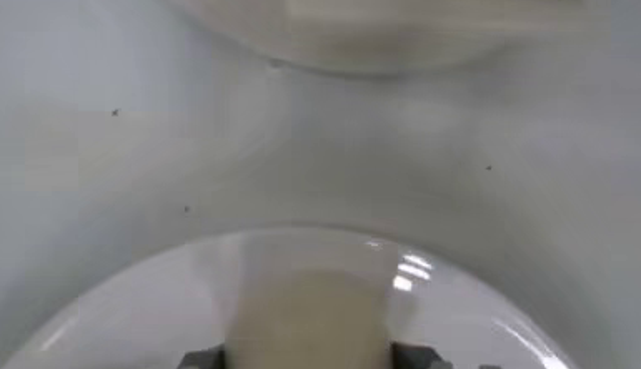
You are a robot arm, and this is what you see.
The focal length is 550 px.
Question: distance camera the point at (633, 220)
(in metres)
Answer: 0.289 m

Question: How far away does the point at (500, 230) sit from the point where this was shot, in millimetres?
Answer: 280 mm

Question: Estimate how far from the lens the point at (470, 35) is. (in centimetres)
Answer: 29.9 cm

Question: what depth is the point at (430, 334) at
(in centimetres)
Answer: 24.6 cm

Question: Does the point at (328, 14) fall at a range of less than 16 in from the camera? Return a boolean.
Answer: true

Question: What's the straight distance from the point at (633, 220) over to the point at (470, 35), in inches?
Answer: 5.0 in

